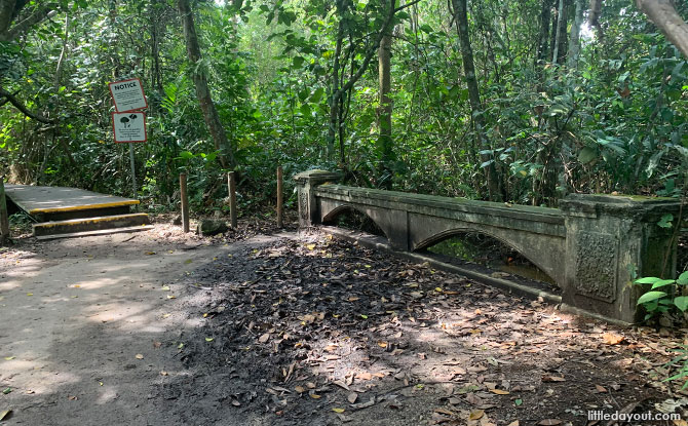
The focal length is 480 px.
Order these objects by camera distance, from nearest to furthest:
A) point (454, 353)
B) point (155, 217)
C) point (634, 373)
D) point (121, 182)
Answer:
point (634, 373), point (454, 353), point (155, 217), point (121, 182)

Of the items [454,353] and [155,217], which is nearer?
[454,353]

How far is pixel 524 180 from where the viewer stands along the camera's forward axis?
728 cm

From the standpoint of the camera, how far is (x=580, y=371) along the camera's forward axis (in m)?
3.31

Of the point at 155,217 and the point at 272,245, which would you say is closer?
the point at 272,245

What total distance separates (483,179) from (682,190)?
4.20m

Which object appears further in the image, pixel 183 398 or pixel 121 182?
pixel 121 182

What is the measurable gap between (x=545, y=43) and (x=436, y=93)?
2.86 meters

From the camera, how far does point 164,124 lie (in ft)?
38.4

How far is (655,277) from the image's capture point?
3594mm

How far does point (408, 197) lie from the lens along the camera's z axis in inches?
250

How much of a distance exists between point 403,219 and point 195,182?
20.7ft

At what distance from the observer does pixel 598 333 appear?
3.90m

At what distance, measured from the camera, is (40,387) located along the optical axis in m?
3.50

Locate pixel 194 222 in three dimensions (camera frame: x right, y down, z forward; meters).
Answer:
(-3.10, 0.19, 9.89)

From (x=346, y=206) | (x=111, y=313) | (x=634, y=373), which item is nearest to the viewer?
(x=634, y=373)

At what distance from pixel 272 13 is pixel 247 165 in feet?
13.4

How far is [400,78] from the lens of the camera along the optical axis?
9.84 metres

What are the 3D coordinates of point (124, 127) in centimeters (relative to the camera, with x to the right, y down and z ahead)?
(-460, -179, 1001)

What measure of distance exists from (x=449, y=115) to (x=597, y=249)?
5.29m

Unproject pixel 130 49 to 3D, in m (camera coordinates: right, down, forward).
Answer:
(-5.80, -4.44, 12.97)

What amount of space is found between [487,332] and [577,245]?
1111mm

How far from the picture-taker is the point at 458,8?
730 cm
